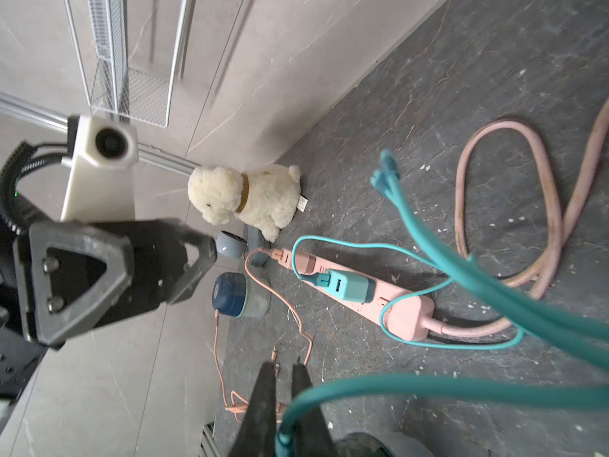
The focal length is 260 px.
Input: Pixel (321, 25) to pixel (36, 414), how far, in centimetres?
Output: About 98.3 centimetres.
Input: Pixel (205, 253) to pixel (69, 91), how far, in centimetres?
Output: About 76.6 centimetres.
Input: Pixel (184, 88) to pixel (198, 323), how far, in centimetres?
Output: About 61.5 centimetres.
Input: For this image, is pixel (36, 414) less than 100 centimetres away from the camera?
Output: Yes.
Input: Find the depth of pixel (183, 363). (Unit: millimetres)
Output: About 739 millimetres.
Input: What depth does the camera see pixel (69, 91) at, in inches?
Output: About 23.9 inches.
